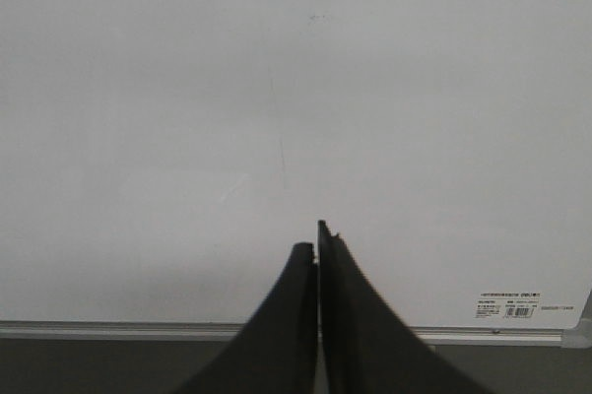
How far ahead, along the approach direction, is the whiteboard at pixel (220, 86) from the gripper fingers (cm)? Round it. around 19 cm
Looking at the image, how far left or right of the fingertips is the whiteboard at pixel (220, 86) (cm)? Round it. left by 6 cm
